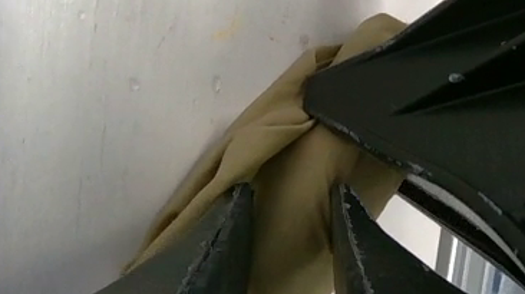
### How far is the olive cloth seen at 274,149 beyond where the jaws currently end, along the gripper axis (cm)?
0.9

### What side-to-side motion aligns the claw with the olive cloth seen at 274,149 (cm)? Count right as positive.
-0.5

